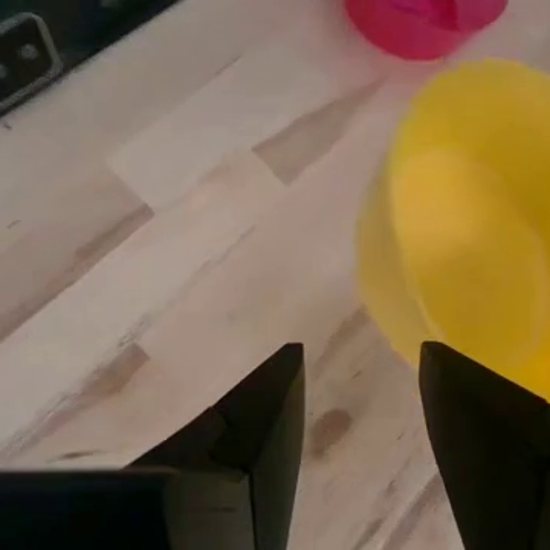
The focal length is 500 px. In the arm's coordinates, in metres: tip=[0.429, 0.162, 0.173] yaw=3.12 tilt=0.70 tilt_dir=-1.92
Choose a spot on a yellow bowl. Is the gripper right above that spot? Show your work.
Yellow bowl: pixel (512, 242)
Going straight down, the gripper lands at: (256, 403)
Error right in the picture ≈ 0.084 m
Error up in the picture ≈ 0.059 m
Picture right, in the arm's axes = (cos(yaw), sin(yaw)) = (cos(3.12), sin(3.12)) = (-1.000, 0.022)
Picture up, in the arm's axes = (-sin(yaw), cos(yaw)) = (-0.022, -1.000)
Move = error right × picture right + error up × picture up = 0.084 × (-1.000, 0.022) + 0.059 × (-0.022, -1.000) = (-0.085, -0.057) m
New position = tip + move = (0.429, 0.162) + (-0.085, -0.057) = (0.344, 0.105) m
Length of the move = √((-0.085)² + (-0.057)²) = 0.102 m
Lined up (within 0.02 m)? 0.102 ≥ 0.02, so no
